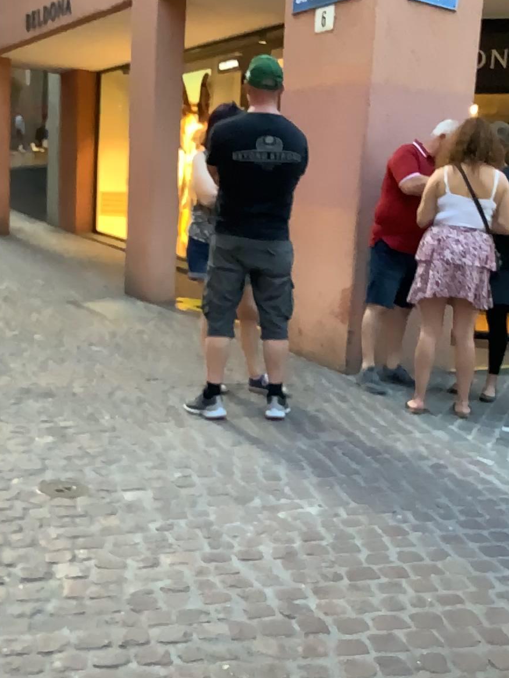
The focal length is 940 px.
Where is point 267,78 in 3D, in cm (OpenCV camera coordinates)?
(6, -127, 461)

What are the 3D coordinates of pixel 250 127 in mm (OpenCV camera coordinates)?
(-21, -1028, 4574)

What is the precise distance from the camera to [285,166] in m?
4.52

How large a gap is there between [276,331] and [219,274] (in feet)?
1.35

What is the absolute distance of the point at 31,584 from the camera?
274 centimetres

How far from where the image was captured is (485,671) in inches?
93.1

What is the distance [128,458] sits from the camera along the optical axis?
4.00 m

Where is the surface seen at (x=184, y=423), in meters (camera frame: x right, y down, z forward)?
(-0.34, 0.41, 4.59)

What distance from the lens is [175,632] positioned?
2504 millimetres

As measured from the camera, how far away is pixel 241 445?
4287 mm

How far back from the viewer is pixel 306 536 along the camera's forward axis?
3240 millimetres

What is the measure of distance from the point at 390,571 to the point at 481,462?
1362 mm

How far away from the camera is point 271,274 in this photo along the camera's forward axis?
472cm

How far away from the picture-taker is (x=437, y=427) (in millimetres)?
4750
